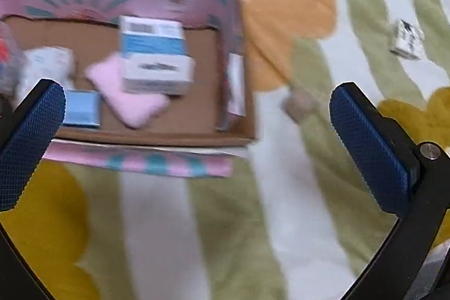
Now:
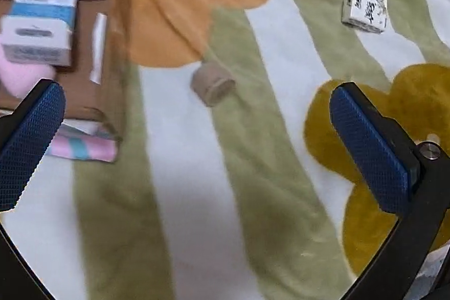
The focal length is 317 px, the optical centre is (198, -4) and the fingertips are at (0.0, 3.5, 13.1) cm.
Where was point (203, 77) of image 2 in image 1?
[295, 100]
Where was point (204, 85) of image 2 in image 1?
[296, 107]
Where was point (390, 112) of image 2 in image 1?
[427, 125]
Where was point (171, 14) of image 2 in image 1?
[261, 43]
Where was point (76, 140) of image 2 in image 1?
[196, 160]
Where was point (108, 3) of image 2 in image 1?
[236, 43]
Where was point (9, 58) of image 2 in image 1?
[125, 89]
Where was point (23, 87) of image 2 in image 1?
[139, 116]
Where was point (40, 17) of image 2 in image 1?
[162, 53]
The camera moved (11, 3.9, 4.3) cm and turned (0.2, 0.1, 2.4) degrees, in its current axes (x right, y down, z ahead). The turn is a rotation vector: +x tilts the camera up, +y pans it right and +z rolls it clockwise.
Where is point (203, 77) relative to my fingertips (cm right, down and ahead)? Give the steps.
Match in image 1: (295, 100)
Lens distortion: too large to triangulate
Depth ≈ 29.0 cm
Right of the camera ≈ 0.5 cm
Down from the camera ≈ 7.6 cm
From the fingertips = (right, down, depth) - fingertips = (0.5, 7.6, 29.0) - (0.0, 3.5, 13.1) = (0.5, 4.1, 15.9) cm
Is that point where the fingertips would close? no
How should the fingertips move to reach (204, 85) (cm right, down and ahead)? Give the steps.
Match in image 1: (296, 107)
Lens distortion: too large to triangulate
Depth ≈ 28.1 cm
Right of the camera ≈ 0.6 cm
Down from the camera ≈ 8.1 cm
From the fingertips = (right, down, depth) - fingertips = (0.6, 8.1, 28.1) - (0.0, 3.5, 13.1) = (0.6, 4.6, 15.0) cm
Is that point where the fingertips would close? no
